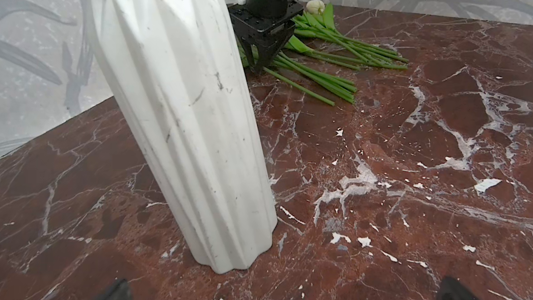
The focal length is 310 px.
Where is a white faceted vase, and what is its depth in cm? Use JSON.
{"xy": [161, 39], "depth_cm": 15.2}
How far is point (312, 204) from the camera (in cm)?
30.3
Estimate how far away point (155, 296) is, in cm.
25.2
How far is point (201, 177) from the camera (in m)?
0.196
